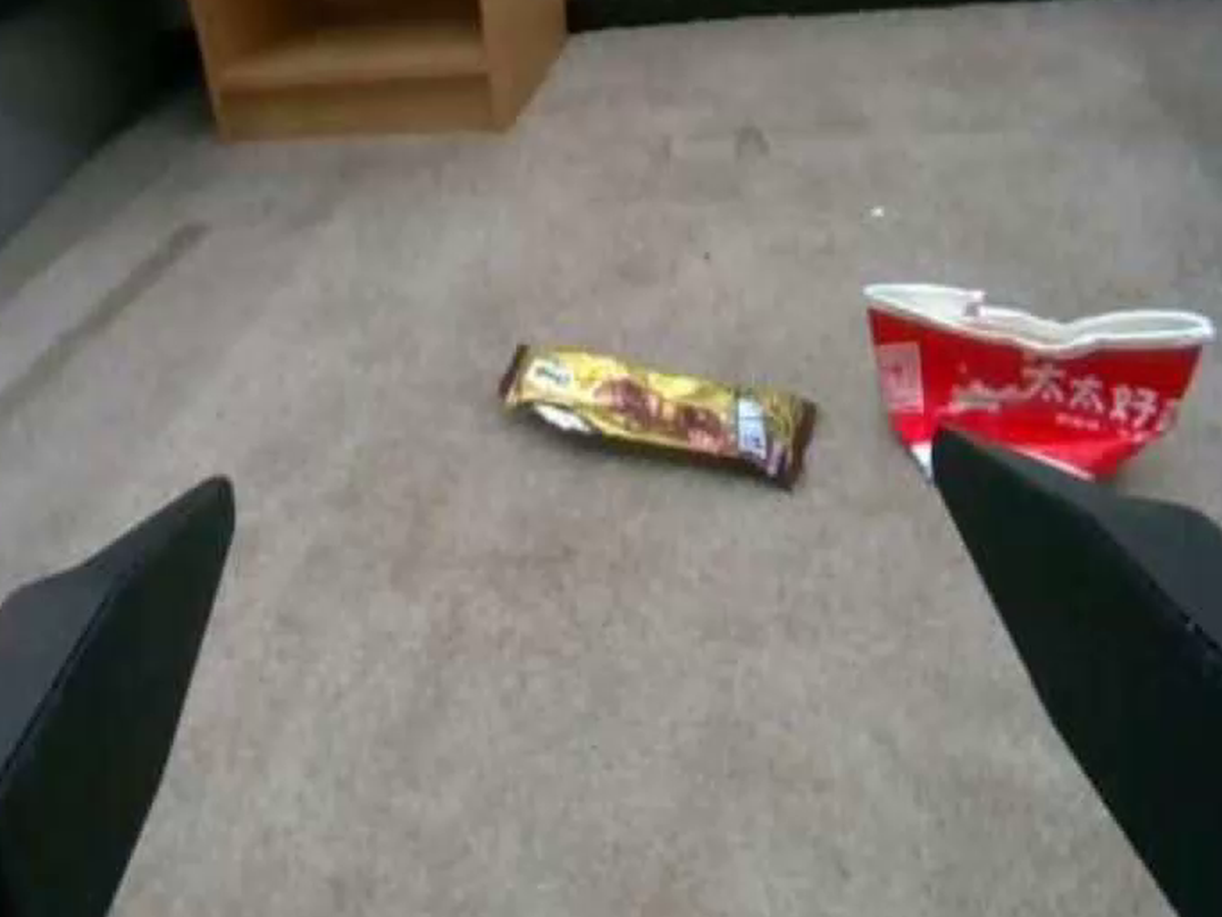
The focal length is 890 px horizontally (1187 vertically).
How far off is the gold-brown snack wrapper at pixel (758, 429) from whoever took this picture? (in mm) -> Roughly 548 mm from the viewpoint.
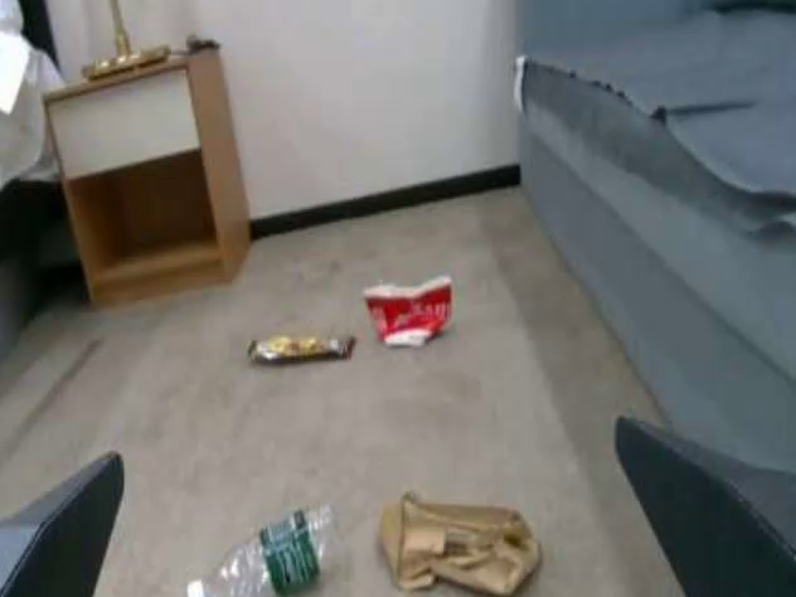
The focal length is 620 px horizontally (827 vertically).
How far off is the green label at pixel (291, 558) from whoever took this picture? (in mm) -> Roughly 678 mm from the viewpoint.
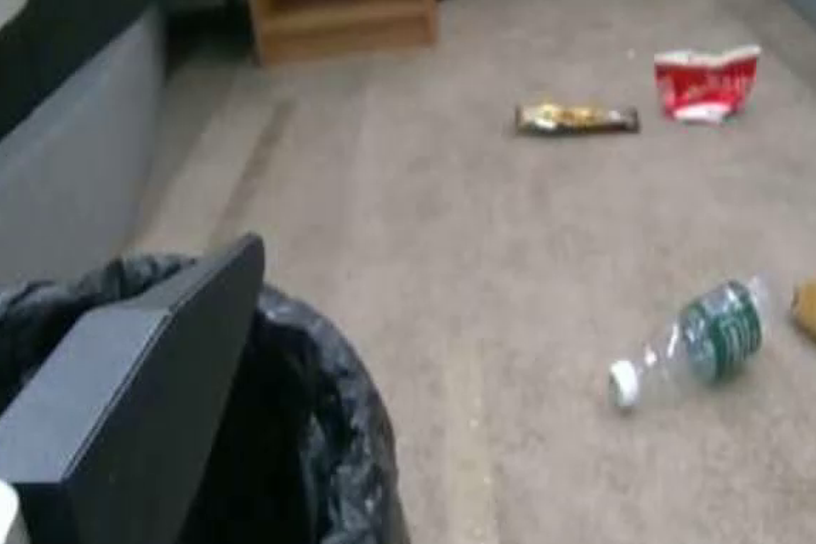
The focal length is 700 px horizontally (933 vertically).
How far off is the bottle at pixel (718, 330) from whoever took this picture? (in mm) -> Roughly 655 mm from the viewpoint.
